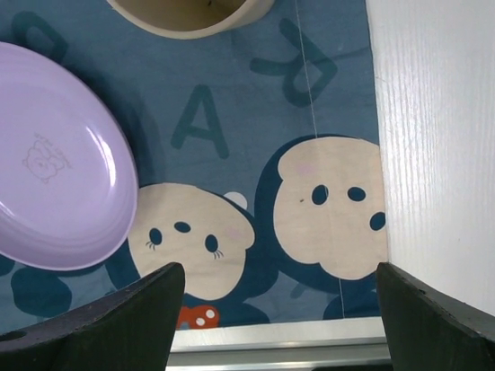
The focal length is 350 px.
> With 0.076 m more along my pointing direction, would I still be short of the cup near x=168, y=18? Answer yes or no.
Yes
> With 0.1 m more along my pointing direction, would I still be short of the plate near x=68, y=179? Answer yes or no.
Yes
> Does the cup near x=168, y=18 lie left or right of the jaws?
Left
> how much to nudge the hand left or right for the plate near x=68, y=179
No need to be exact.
Left: 0.20 m
